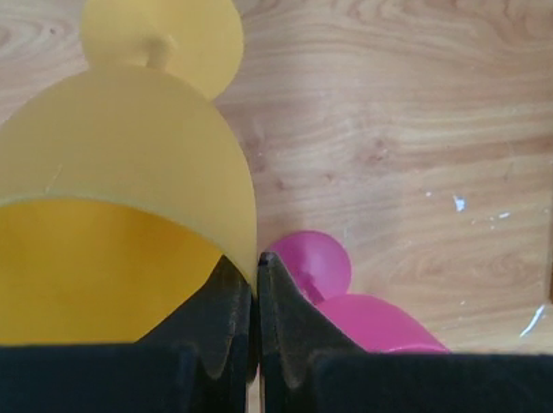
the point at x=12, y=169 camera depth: 0.100 meters
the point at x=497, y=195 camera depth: 0.423 meters
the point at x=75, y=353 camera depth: 0.034 meters
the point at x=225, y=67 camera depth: 0.245 meters
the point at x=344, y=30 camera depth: 0.358 meters
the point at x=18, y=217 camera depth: 0.145 meters
